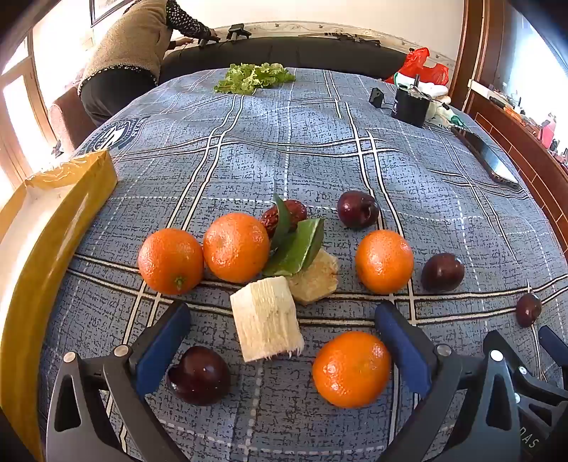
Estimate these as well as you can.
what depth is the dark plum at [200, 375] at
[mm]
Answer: Roughly 75 mm from the viewpoint.
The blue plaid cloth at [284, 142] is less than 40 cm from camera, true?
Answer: Yes
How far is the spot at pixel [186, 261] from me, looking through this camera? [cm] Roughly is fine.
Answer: The depth is 10 cm.
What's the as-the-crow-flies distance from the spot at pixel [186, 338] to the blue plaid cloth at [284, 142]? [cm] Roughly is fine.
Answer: Around 20 cm, point to point.
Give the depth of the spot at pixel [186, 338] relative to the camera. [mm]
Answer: That's 102 mm.
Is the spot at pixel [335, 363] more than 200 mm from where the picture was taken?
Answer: No
